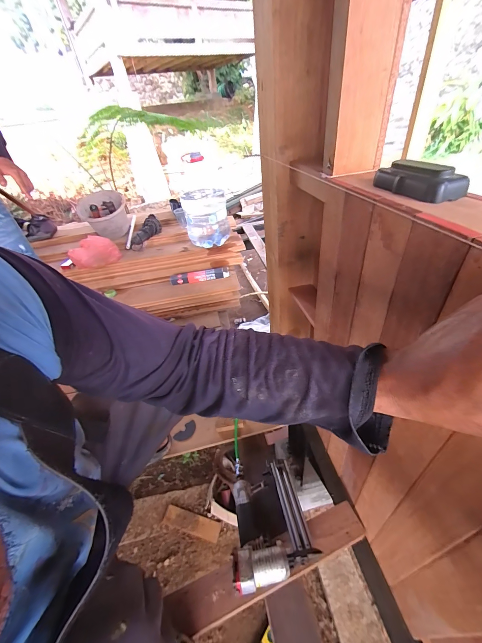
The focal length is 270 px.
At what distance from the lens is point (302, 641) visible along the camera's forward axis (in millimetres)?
460

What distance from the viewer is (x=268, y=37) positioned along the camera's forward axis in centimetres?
47.6

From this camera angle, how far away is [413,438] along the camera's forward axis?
0.33 metres

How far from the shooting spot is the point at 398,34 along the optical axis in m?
0.33

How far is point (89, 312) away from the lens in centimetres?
23.4

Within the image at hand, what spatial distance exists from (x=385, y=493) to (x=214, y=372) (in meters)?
0.39

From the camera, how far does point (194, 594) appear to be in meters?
0.49

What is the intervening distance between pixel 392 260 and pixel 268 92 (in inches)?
18.20

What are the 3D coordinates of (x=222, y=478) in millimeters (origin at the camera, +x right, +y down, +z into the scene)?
(-90, 780, 1314)

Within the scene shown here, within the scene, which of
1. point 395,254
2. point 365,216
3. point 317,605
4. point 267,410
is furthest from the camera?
point 317,605

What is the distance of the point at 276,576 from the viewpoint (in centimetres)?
47.6

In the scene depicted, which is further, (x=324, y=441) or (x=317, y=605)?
(x=317, y=605)

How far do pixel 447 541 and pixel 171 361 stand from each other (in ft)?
1.27

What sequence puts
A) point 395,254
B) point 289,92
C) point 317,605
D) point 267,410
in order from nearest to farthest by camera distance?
1. point 267,410
2. point 395,254
3. point 289,92
4. point 317,605

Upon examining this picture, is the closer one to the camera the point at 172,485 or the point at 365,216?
the point at 365,216

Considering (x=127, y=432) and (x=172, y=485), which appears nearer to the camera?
(x=127, y=432)

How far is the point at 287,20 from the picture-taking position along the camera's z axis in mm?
449

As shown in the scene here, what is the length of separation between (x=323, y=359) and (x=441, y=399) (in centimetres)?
8.3

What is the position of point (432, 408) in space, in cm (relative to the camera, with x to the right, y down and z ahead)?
(12.0, 5.5, 16.6)

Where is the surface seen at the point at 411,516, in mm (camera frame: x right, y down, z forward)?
(247, 284, 381)

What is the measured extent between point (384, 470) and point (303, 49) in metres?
0.73

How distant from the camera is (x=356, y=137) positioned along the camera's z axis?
391 millimetres

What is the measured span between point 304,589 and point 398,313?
57.4 cm
